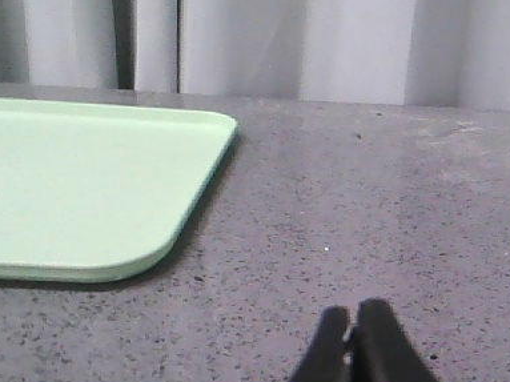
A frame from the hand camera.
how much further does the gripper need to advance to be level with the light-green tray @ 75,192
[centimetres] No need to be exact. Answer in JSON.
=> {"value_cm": 29}
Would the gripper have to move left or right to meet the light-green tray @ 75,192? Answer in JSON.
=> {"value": "left"}
